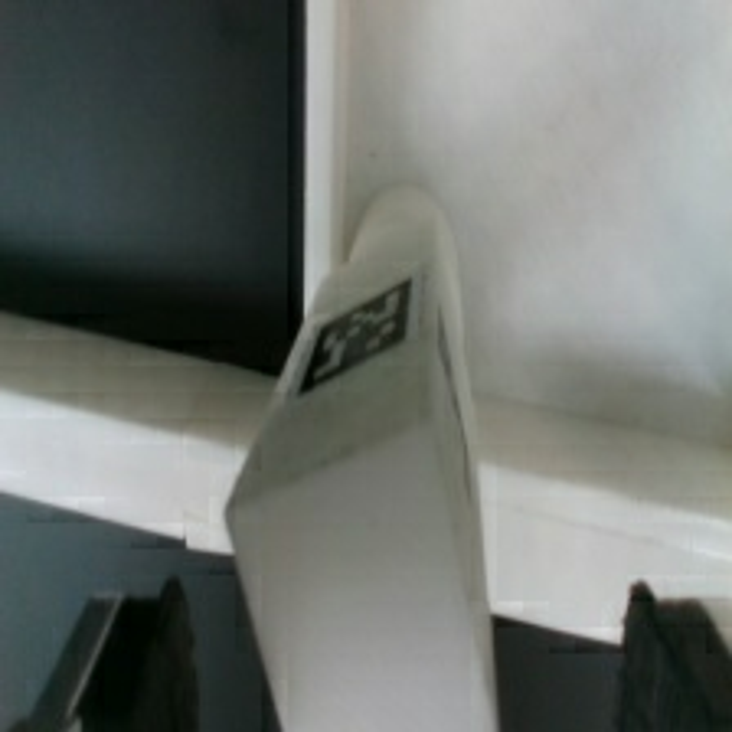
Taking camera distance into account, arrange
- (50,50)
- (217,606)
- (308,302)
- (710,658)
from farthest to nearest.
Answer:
(217,606) → (50,50) → (308,302) → (710,658)

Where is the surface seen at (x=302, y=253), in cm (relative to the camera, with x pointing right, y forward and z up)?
(-2.2, 16.4, 1.9)

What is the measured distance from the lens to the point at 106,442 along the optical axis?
153 mm

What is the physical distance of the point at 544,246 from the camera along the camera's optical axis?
154mm

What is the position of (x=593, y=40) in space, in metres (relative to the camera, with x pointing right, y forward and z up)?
(0.060, 0.140, 0.049)

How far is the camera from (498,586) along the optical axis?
0.15m

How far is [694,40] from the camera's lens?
0.14 m

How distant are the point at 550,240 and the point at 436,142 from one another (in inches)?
1.49

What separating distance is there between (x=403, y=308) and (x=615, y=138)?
8.3cm

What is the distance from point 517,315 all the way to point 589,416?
3.0cm

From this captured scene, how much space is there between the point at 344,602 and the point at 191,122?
11.5 centimetres

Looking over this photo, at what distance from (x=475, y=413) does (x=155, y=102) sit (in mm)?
112

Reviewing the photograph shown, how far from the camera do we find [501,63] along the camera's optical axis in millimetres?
144

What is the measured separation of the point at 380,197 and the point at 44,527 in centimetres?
15.0

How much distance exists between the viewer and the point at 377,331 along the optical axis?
95mm

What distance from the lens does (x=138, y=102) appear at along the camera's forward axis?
0.521 ft

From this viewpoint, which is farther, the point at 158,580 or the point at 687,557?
the point at 158,580

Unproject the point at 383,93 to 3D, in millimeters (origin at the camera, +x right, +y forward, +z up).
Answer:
(4, 149, 43)

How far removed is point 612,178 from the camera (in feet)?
0.48

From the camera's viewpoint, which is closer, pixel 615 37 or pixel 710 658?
pixel 710 658

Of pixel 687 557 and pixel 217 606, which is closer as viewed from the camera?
pixel 687 557

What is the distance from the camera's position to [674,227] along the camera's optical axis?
14.9 cm

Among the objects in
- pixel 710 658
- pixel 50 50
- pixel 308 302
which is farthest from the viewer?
pixel 50 50
